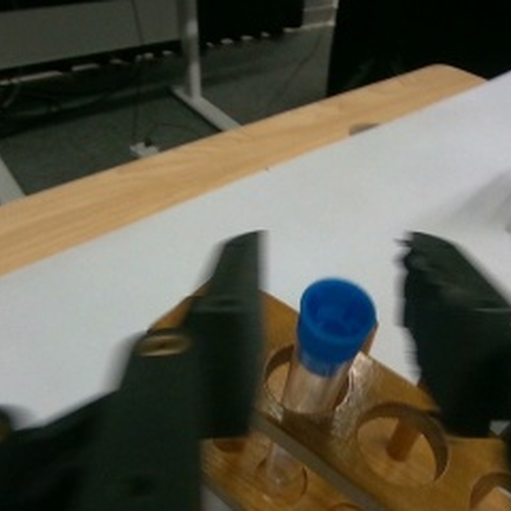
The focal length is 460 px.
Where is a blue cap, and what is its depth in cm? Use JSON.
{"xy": [337, 316], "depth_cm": 10.0}
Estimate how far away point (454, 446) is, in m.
0.116
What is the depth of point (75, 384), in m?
0.214
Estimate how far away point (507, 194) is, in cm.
36.5
